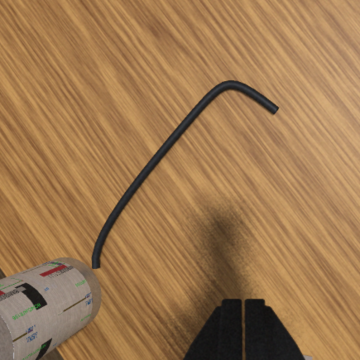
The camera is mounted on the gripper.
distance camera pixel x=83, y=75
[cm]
Around 36.5 centimeters.
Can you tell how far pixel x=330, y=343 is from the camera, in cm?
It's roughly 30.3 centimeters from the lens.
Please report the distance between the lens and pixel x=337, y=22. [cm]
I'd say 29.0 centimeters.
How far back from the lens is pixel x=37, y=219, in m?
About 0.388 meters from the camera.
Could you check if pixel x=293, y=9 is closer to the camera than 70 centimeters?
yes
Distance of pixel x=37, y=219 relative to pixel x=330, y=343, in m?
Around 0.280 meters.
